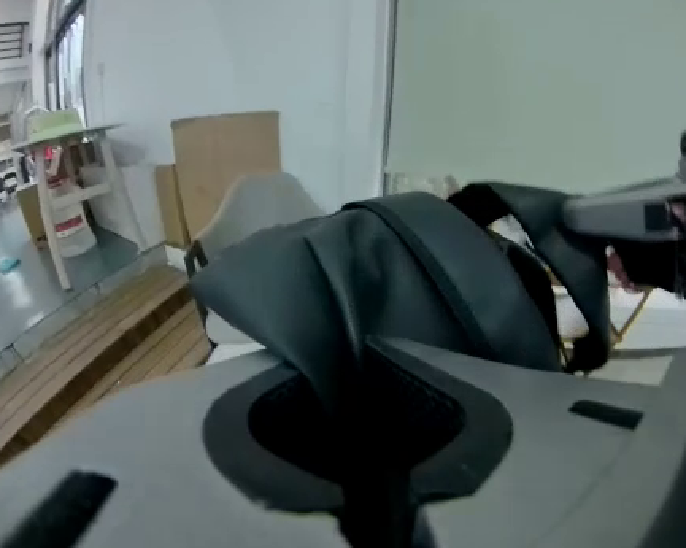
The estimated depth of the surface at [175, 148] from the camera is 36.8 inches.
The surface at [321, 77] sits 24.5 inches from the camera.
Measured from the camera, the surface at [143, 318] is 38.2 inches away.
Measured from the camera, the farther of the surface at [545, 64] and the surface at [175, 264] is the surface at [175, 264].
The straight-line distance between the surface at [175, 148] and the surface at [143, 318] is 33.1 inches.
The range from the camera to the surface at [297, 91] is 26.6 inches.
